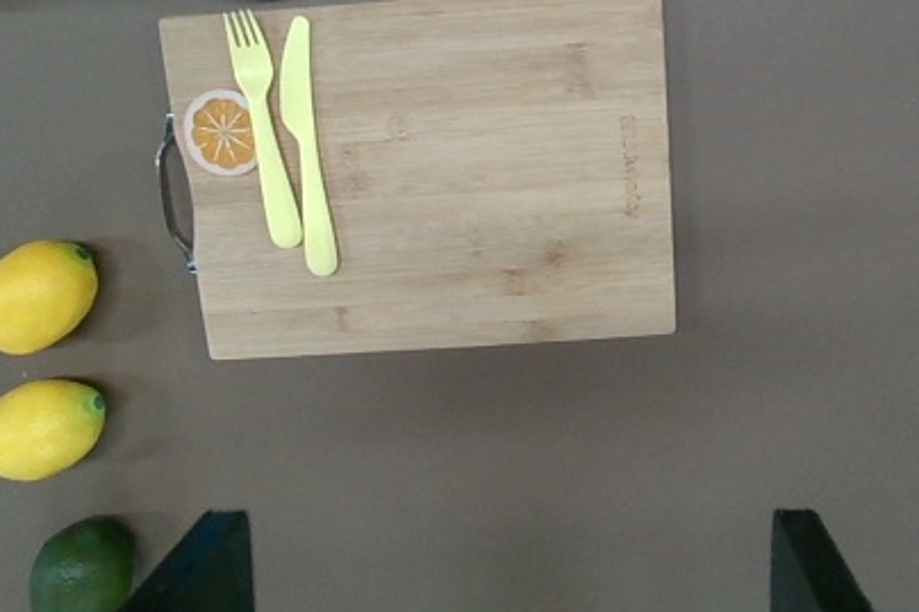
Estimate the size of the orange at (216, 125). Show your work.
Real size: about 5.4 cm
Edge pixels: (211, 92), (223, 173)
Size in pixels = sqrt((223 - 211)^2 + (173 - 92)^2) = 82 px
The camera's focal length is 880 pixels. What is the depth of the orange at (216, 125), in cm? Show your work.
Distance from the camera = focal length * real size / size in pixels = 880 * 5.4 / 82 = 58.0 cm
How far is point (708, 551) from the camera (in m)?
0.661
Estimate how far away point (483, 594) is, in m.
0.668
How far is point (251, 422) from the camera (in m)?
0.638
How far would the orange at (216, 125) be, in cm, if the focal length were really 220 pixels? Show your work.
Distance from the camera = focal length * real size / size in pixels = 220 * 5.4 / 82 = 14.5 cm
